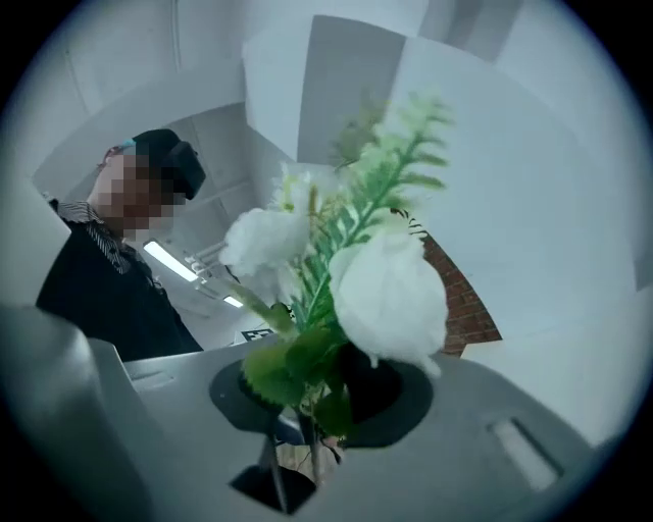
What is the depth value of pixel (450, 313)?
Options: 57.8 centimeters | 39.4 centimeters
57.8 centimeters
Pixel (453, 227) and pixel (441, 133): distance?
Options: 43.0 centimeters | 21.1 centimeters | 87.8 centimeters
21.1 centimeters
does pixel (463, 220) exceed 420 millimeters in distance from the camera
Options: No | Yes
No
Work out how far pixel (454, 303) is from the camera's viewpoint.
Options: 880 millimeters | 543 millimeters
543 millimeters
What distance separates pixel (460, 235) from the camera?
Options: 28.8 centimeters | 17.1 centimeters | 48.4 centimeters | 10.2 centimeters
28.8 centimeters
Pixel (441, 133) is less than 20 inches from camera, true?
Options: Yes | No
Yes
